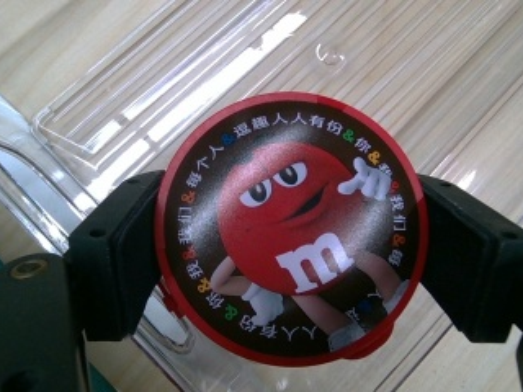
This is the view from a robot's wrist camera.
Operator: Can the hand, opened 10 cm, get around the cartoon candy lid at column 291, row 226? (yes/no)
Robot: yes
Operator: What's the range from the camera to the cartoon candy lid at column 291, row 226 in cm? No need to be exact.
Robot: 8 cm
